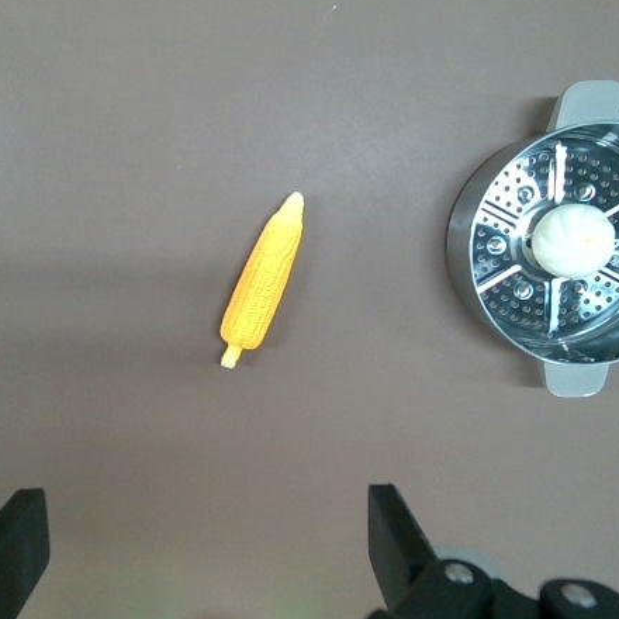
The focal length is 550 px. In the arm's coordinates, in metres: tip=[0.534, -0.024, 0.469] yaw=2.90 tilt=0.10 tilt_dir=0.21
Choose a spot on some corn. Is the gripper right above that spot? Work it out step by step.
Corn: pixel (259, 287)
Spot straight below the gripper: (267, 287)
Offset right in the picture ≈ -0.008 m
Offset up in the picture ≈ 0.000 m
Picture right, in the arm's axes = (cos(yaw), sin(yaw)) = (cos(2.90), sin(2.90)) = (-0.971, 0.239)
Picture up, in the arm's axes = (-sin(yaw), cos(yaw)) = (-0.239, -0.971)
Move = offset right * picture right + offset up * picture up = -0.008 * (-0.971, 0.239) + 0.000 * (-0.239, -0.971) = (0.008, -0.002) m
Goal = tip + move = (0.534, -0.024) + (0.008, -0.002) = (0.542, -0.026) m
Length of the move = sqrt(0.008^2 + (-0.002)^2) = 0.008 m
Lined up (within 0.02 m)? 0.008 < 0.02, so yes
